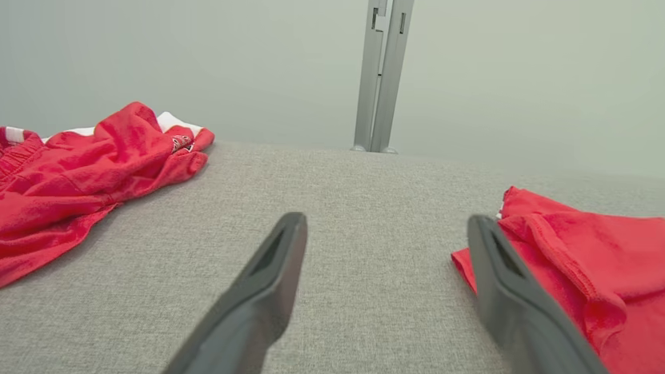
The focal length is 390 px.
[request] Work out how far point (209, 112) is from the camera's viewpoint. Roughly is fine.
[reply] Depth: 31 inches.
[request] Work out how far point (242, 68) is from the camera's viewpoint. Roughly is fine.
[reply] Depth: 29 inches.
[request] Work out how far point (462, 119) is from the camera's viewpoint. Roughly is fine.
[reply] Depth: 31 inches.
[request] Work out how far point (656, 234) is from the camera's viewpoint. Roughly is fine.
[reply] Depth: 11 inches.
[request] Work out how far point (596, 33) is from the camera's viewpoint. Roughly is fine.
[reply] Depth: 28 inches.
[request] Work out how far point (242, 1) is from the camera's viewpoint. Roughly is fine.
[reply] Depth: 27 inches.
